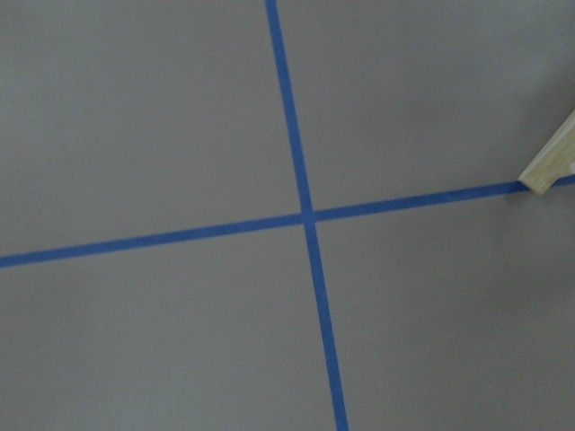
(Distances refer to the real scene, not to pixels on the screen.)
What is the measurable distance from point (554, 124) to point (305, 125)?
21.2 cm

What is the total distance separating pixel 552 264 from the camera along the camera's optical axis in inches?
13.89

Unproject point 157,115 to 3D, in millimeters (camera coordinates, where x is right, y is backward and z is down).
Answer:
(-115, -370, -91)

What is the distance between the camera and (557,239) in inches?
13.90

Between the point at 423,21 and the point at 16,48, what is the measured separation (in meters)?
0.366

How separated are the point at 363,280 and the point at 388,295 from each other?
0.082ft

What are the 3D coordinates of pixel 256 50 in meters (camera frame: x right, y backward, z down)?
(-0.027, -0.368, -0.147)

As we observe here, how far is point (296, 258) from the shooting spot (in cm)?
36.2

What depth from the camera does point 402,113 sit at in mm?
361

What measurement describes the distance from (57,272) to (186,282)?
0.117 metres

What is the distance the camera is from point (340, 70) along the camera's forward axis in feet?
1.197

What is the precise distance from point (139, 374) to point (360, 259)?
0.716 ft

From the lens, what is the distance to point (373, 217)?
0.360 meters

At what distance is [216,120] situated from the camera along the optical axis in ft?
1.207

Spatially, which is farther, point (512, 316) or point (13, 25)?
point (13, 25)

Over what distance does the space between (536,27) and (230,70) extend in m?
0.268

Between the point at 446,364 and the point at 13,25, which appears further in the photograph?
the point at 13,25

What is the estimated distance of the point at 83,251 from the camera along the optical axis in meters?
0.371

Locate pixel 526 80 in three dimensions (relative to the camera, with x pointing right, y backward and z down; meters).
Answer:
(0.206, -0.357, -0.118)

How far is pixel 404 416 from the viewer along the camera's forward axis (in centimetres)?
35.6
